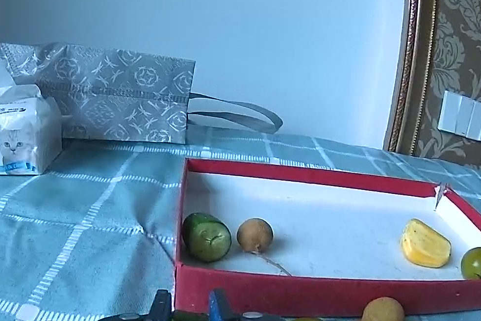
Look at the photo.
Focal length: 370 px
[request] Could you tell me whether the small round brown fruit at 255,232 would fit into a gap 5 centimetres wide? True or false?
[reply] true
[request] Which is further off, the tissue pack or the small round brown fruit at 255,232? Tell me briefly.
[reply] The tissue pack, by depth.
